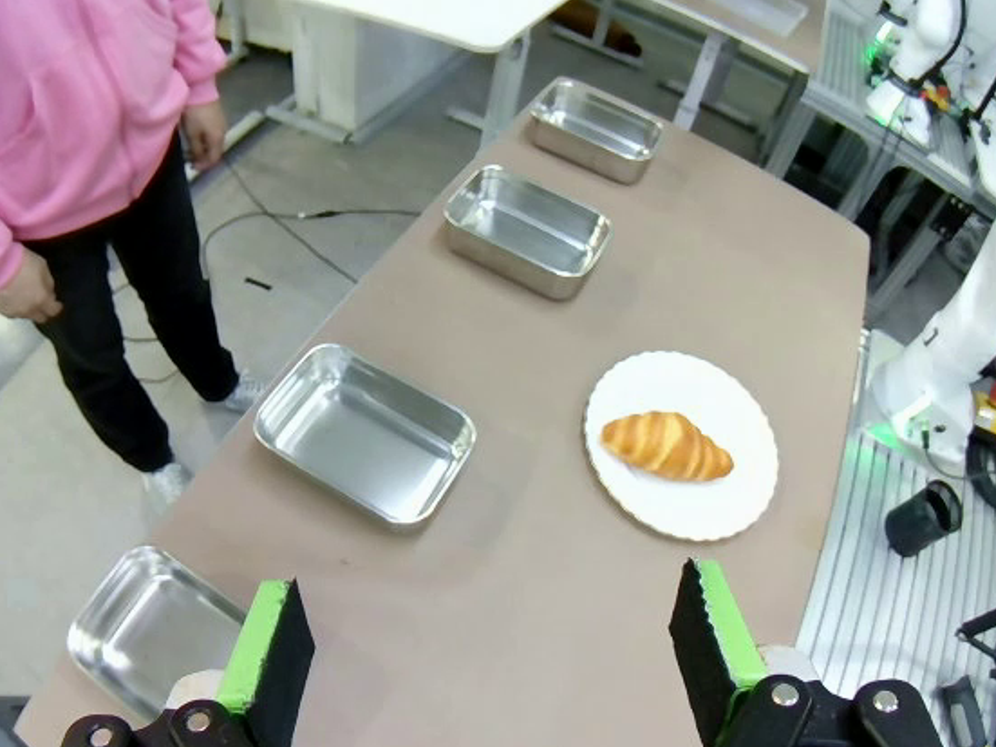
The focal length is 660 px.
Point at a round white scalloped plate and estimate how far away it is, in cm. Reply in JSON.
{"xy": [687, 386], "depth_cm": 69.9}
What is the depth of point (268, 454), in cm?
62.3
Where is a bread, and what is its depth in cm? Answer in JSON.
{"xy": [660, 442], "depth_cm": 62.5}
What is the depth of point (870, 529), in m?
0.812
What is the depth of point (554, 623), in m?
0.568
